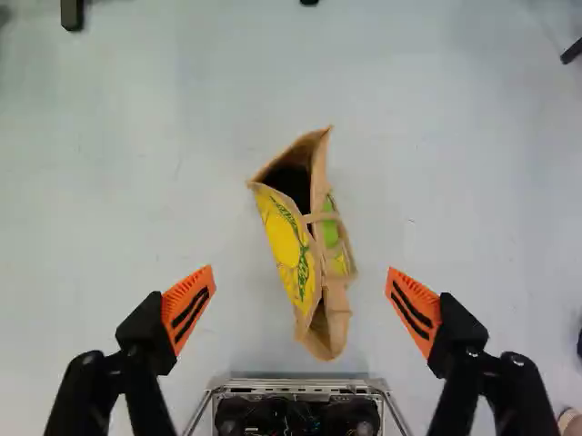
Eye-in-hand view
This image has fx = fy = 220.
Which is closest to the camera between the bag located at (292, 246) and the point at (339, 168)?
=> the bag located at (292, 246)
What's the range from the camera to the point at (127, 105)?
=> 756 mm
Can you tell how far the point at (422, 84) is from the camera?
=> 753 mm
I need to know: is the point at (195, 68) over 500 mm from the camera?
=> yes
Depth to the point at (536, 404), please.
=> 81 mm
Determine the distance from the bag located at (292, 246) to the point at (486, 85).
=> 904 mm
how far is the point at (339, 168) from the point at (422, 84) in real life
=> 418 mm
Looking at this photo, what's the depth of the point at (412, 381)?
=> 744 mm
